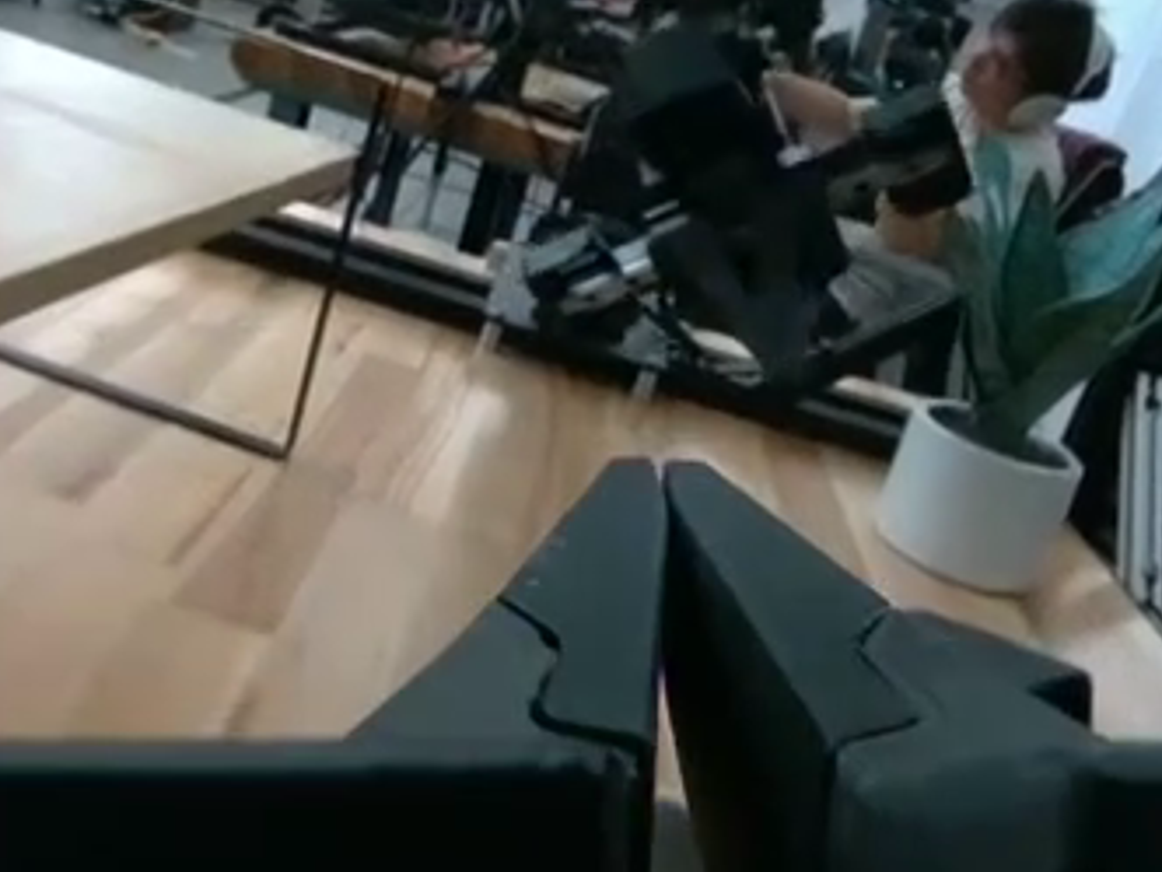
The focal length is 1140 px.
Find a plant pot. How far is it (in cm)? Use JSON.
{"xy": [974, 506], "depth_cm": 60.9}
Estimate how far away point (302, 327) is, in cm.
68.3
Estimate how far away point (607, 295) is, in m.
0.700
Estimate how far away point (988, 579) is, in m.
0.619
